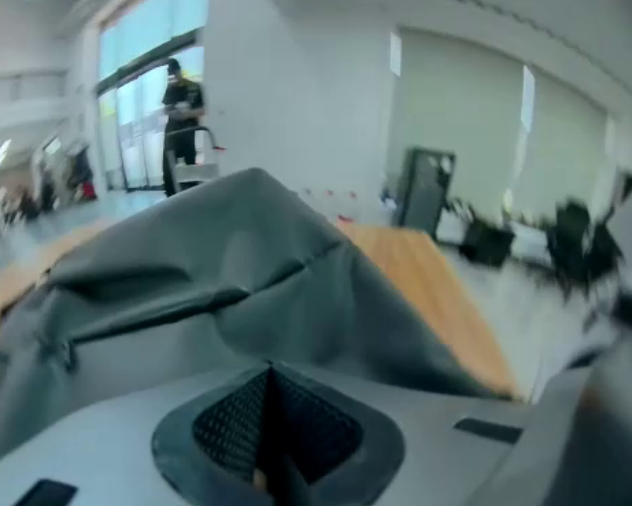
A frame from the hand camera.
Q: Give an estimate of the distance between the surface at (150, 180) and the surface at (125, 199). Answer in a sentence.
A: That's roughly 2.8 ft.
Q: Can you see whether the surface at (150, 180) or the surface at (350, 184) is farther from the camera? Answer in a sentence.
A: The farther one is the surface at (150, 180).
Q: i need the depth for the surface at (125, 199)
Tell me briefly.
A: 8.0 ft, roughly.
